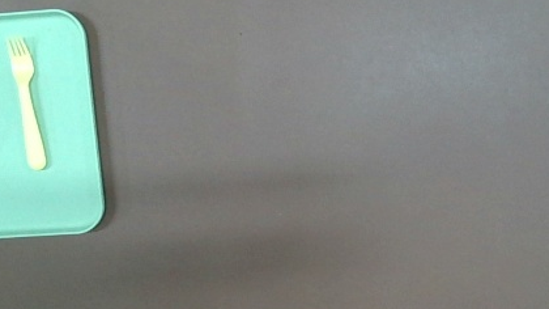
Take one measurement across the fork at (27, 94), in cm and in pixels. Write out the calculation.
True size ≈ 15.8 cm
Opposite edges: (17, 36), (40, 169)
Size in pixels = √((40 - 17)² + (169 - 36)²) = 135 px
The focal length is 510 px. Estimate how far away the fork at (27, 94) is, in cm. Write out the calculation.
Distance from the camera = focal length · true size / size in pixels = 510 · 15.8 / 135 = 59.7 cm
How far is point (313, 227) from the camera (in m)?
0.603
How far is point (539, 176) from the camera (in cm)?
58.5
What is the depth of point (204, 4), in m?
0.581
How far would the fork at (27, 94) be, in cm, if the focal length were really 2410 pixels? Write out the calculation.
Distance from the camera = focal length · true size / size in pixels = 2410 · 15.8 / 135 = 282.1 cm
